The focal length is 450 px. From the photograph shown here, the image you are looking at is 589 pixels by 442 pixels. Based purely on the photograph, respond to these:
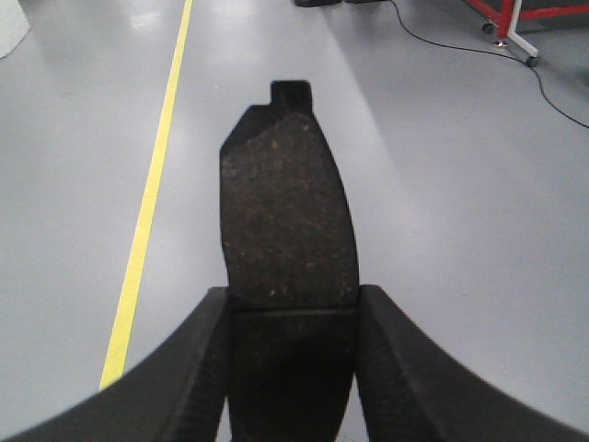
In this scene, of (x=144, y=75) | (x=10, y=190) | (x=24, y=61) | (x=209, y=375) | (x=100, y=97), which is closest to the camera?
(x=209, y=375)

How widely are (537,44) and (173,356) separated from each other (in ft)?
10.13

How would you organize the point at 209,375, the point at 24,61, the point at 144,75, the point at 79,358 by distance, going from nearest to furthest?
1. the point at 209,375
2. the point at 79,358
3. the point at 144,75
4. the point at 24,61

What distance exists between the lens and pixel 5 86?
8.926 feet

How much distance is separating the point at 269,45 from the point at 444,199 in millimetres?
1747

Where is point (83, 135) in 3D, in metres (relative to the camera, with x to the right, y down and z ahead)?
(-1.014, -0.340, 2.196)

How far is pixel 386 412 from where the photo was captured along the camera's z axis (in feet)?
0.29

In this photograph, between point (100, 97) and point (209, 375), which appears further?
point (100, 97)

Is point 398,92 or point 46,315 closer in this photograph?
point 46,315

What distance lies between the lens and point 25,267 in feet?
5.08

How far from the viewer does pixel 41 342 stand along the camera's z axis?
4.330 feet

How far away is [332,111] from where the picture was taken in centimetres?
222.3

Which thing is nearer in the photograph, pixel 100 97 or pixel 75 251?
pixel 75 251

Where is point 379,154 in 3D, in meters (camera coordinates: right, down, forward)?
(0.362, -0.222, 1.931)

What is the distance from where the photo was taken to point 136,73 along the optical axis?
2.72m

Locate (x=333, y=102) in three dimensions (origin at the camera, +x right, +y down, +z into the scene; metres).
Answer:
(0.198, -0.524, 2.294)

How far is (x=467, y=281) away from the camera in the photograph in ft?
4.56

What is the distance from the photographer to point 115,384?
7.9 cm

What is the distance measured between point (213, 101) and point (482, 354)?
175.7cm

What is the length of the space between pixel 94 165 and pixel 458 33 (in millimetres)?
2274

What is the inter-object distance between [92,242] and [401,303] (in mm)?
1080

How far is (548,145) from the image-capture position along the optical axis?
1891 millimetres

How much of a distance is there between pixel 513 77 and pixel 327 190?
2.59 m
